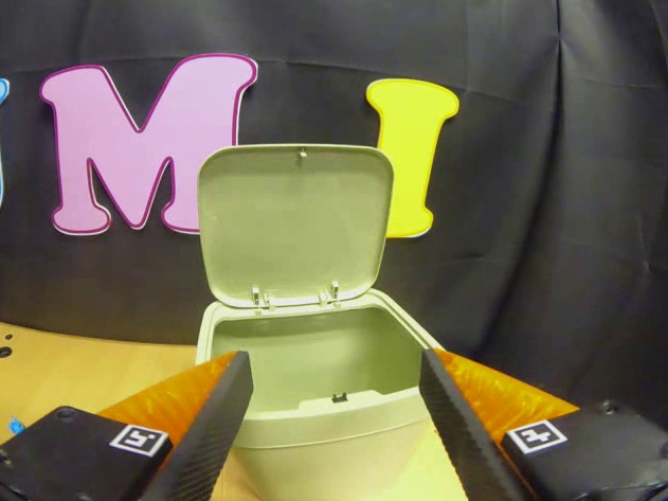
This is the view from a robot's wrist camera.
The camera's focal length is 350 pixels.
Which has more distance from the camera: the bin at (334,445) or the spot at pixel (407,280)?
spot at pixel (407,280)
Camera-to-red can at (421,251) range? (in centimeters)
Not in the image
